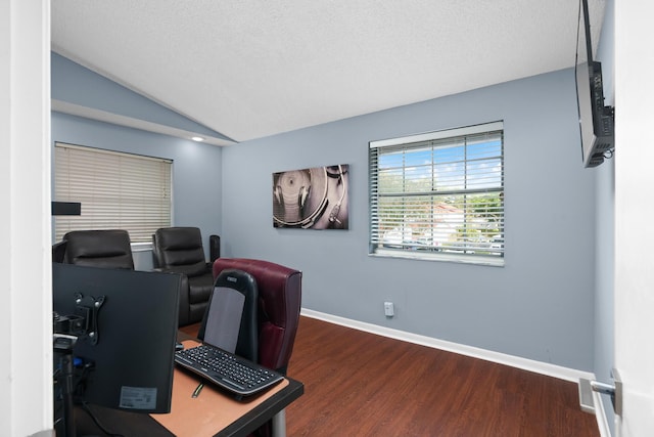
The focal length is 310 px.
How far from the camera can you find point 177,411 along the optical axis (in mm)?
885

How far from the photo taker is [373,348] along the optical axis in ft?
9.62

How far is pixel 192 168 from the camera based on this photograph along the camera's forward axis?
4.57 meters

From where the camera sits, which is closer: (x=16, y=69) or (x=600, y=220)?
(x=16, y=69)

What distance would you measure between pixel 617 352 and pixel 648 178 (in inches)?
16.2

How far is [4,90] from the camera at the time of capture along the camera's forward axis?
1.12 feet

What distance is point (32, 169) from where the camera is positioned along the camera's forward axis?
368 mm

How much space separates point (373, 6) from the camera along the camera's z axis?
1.96 m

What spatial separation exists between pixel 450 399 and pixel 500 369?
0.69 meters

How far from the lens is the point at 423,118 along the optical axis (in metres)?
3.03

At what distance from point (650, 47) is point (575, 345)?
2.65 metres

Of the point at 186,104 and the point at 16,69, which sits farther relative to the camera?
the point at 186,104

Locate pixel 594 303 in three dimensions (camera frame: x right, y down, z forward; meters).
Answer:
(1.95, 0.62, 2.24)

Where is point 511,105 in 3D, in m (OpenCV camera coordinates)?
(1.56, -0.95, 2.59)

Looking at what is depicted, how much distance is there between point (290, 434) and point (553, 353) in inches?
82.6

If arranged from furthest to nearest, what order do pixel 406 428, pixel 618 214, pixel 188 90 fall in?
pixel 188 90, pixel 406 428, pixel 618 214

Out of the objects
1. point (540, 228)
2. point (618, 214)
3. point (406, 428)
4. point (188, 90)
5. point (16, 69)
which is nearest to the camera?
point (16, 69)

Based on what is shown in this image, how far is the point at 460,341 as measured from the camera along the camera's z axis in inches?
111

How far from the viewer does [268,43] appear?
7.98 feet

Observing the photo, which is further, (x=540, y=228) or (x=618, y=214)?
(x=540, y=228)

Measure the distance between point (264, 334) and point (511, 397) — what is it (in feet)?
6.18

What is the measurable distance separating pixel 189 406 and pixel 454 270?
2.52m

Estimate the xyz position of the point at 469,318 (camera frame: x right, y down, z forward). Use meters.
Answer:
(1.29, 0.91, 2.78)
